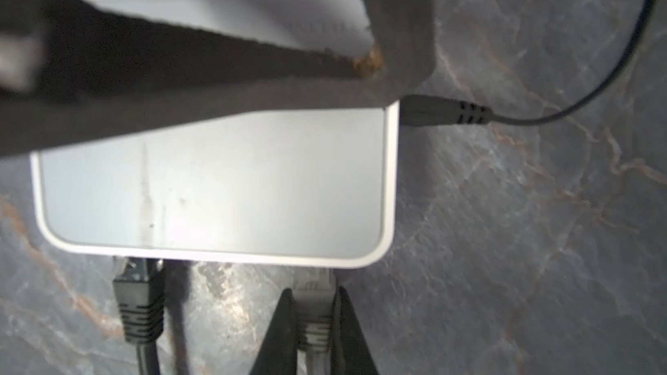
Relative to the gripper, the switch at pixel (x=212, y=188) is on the left.
